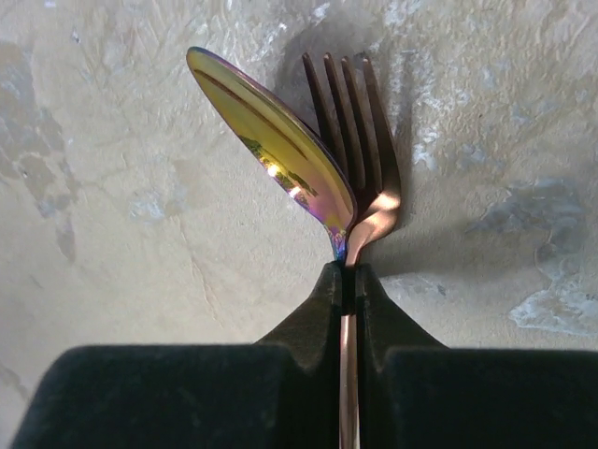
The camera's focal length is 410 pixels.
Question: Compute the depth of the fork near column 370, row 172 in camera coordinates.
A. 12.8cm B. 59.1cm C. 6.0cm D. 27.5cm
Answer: A.

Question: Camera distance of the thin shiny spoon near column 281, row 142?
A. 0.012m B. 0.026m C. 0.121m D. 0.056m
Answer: C.

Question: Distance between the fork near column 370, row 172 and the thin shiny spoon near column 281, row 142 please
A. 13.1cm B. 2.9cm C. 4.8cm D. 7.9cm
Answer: B.

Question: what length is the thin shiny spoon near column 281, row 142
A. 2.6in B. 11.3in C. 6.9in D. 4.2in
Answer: A.

